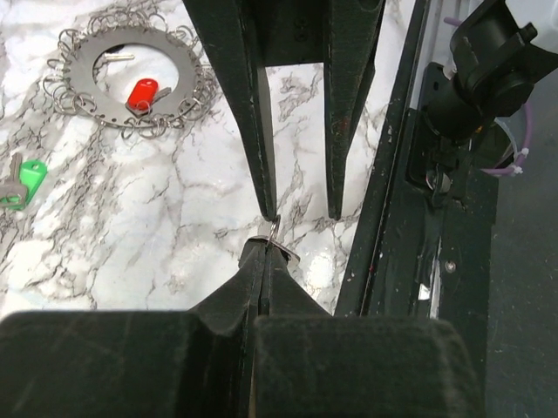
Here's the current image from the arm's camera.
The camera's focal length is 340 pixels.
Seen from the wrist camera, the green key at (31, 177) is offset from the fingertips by 21.5 centimeters to the left.
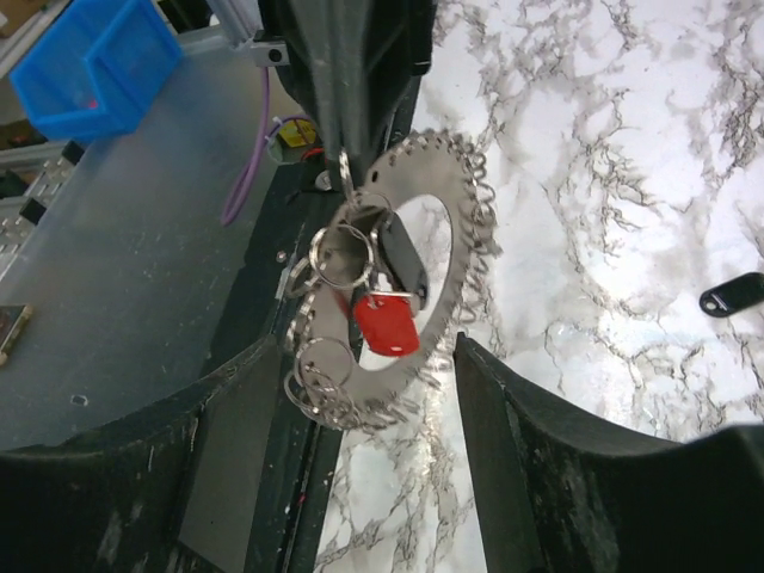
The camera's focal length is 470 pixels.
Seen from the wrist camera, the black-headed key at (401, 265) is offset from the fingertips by 1.2 centimeters to the right.
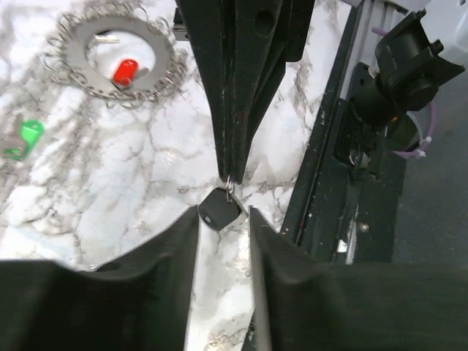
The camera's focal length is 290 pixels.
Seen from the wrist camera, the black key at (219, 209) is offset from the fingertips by 0.3 centimeters to the left.
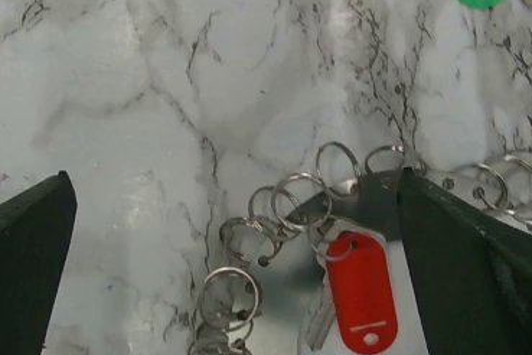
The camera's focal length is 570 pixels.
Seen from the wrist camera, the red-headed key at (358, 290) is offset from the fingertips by 4.4 centimeters to the right.
